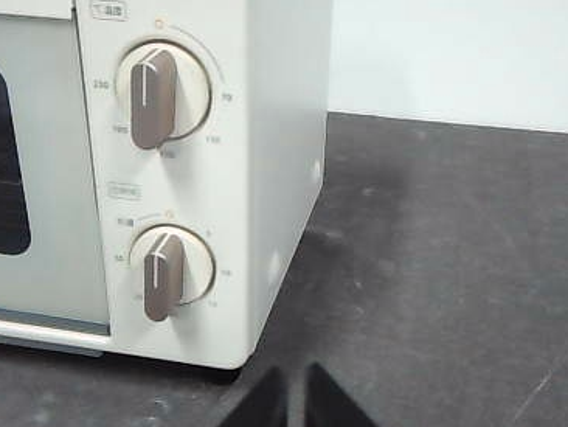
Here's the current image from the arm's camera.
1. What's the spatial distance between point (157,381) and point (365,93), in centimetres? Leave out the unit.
43.3
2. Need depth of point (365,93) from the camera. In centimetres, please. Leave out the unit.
69.7
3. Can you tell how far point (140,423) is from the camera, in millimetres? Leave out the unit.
316
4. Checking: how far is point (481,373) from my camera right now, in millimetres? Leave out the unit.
354
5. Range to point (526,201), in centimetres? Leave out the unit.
54.1
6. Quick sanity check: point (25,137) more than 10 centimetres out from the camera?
Yes.
